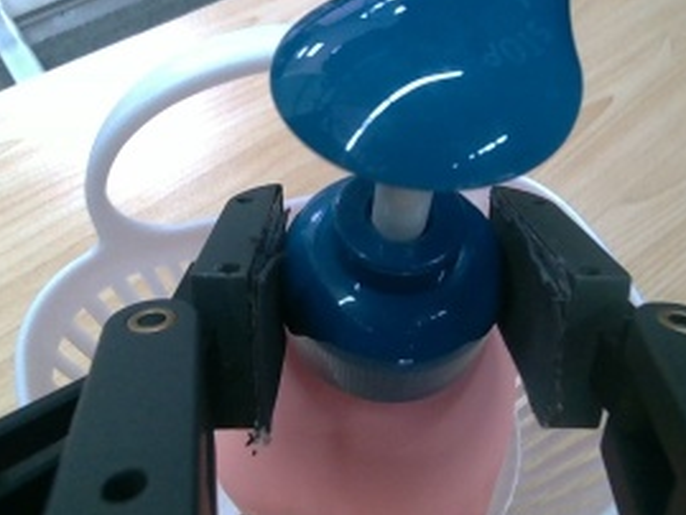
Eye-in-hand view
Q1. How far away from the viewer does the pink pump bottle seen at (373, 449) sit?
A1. 9.1 centimeters

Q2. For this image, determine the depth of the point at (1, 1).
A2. 147.3 centimeters

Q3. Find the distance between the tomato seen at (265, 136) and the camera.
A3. Tomato not found

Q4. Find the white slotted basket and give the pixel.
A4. (72, 317)

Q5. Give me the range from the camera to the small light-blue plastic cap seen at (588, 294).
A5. Not in this picture

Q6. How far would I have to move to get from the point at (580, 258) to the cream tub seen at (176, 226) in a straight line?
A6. Not in frame

